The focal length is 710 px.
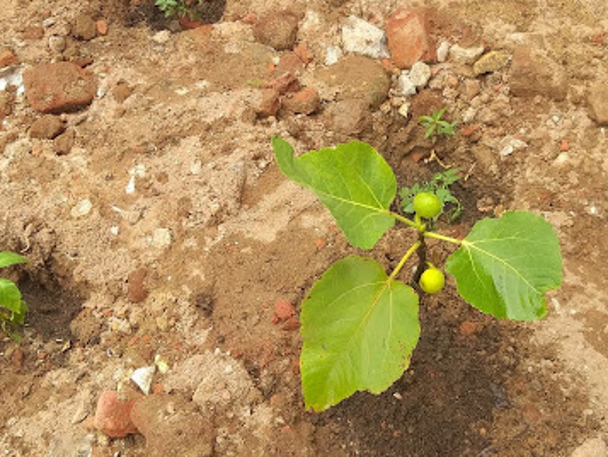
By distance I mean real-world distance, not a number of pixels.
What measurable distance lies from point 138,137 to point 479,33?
1.53 meters

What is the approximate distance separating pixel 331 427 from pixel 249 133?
48.4 inches

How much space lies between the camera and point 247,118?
9.56 ft

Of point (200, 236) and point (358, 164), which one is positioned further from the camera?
point (200, 236)

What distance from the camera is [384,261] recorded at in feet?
8.37

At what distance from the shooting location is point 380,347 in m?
1.76

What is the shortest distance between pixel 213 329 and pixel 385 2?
5.57 feet

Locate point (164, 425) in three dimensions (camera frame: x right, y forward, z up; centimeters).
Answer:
(-42, 225, -60)

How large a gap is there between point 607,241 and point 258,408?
1397 millimetres

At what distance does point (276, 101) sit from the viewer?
2.92m

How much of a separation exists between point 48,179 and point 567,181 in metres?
2.03

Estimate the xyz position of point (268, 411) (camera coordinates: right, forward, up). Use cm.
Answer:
(-11, 227, -57)

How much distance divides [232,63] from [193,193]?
0.68 meters

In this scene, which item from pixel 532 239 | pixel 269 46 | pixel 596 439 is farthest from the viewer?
pixel 269 46

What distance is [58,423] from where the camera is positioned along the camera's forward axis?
7.70 ft

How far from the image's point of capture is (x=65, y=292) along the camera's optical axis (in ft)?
8.89

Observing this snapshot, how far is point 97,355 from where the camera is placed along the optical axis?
8.14 ft

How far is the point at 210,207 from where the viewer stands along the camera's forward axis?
2721 mm

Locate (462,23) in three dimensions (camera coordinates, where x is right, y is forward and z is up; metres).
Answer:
(0.71, 3.12, 0.92)

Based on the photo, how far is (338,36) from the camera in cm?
316

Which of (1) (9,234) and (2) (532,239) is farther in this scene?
(1) (9,234)

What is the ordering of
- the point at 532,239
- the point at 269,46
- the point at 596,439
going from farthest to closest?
1. the point at 269,46
2. the point at 596,439
3. the point at 532,239

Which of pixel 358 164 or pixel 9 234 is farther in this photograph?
pixel 9 234
